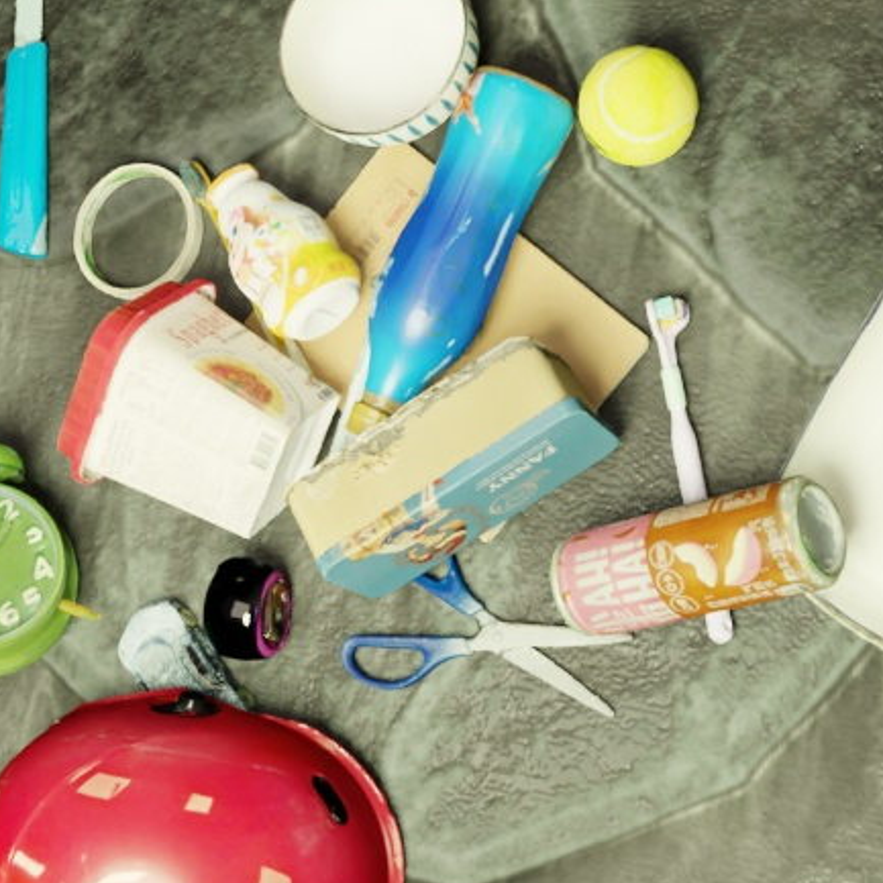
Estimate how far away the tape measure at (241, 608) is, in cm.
107.4
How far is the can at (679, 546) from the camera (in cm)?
96.0
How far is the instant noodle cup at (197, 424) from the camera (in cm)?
107.2
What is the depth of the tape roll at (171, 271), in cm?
117.0
